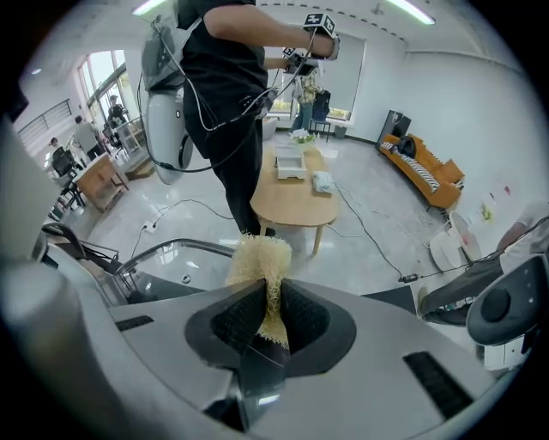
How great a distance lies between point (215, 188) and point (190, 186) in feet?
1.280

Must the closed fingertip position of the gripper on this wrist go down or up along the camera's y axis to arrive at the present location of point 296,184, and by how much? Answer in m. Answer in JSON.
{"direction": "up", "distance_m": 0.241}

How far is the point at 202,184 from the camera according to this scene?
1.492 m

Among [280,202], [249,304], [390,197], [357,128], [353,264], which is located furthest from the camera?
[357,128]

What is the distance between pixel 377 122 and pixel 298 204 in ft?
11.656

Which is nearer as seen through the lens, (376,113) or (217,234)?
(217,234)

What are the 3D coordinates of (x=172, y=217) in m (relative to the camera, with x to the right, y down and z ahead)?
(-1.063, 0.007, 1.153)

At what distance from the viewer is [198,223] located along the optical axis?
112.1cm

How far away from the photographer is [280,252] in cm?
10.9

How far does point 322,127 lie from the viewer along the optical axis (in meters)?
2.496

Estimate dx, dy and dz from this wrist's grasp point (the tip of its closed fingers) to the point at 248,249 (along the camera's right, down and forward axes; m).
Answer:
(-0.017, -0.023, 0.009)

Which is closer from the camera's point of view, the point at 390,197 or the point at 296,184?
the point at 296,184

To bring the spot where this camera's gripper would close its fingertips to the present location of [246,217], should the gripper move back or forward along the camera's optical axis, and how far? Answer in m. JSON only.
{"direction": "forward", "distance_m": 0.610}

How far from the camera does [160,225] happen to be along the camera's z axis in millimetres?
1087

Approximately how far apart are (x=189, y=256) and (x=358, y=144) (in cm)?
370.1

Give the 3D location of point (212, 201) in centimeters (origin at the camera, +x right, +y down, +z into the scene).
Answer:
(-66.4, -16.7, 130.0)

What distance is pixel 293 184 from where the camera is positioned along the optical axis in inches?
28.58

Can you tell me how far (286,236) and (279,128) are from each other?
9.136 ft

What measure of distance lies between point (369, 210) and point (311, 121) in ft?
7.677

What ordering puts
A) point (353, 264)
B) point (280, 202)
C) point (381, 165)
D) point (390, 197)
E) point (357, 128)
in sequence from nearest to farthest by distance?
point (280, 202) → point (353, 264) → point (390, 197) → point (381, 165) → point (357, 128)

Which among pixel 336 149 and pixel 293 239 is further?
pixel 336 149

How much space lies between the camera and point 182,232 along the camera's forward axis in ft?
3.438

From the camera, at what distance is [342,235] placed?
105.3 cm

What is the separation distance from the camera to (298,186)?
0.717 metres

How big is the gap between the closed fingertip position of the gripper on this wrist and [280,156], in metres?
0.823

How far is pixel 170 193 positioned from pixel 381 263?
2392 mm

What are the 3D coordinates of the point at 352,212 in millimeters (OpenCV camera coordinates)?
(804, -46, 1214)
